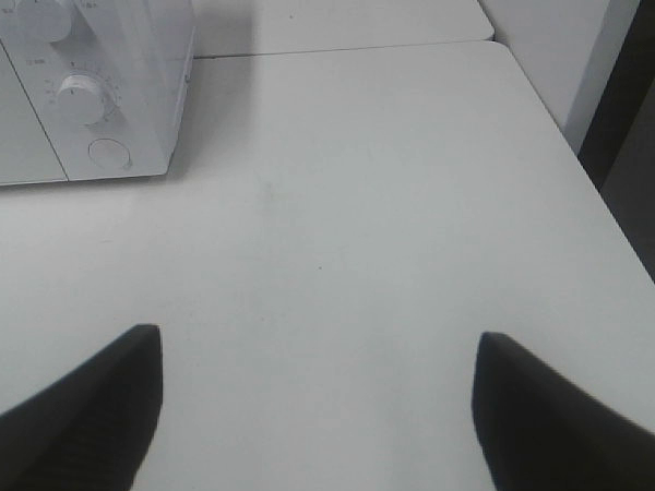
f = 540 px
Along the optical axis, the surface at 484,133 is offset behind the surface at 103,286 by 12.1 cm.
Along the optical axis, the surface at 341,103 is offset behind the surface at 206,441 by 24.8 cm.
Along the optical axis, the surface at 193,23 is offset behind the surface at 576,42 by 14.7 cm.
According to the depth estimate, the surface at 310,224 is 48.4 cm from the camera.
